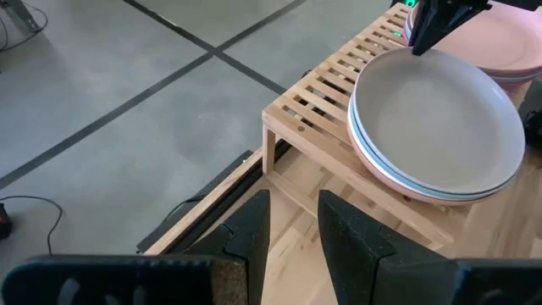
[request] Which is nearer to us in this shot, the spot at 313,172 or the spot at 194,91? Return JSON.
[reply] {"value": "spot at 313,172"}
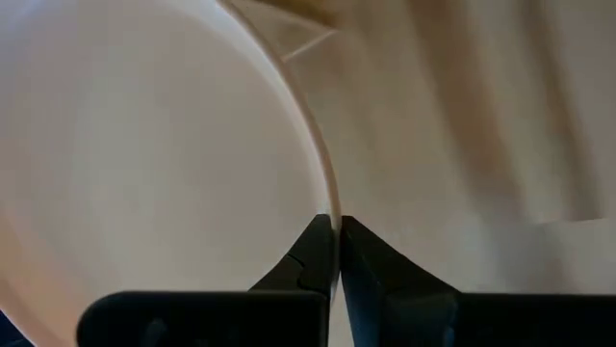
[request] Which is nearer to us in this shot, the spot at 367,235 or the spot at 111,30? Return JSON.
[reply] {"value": "spot at 367,235"}
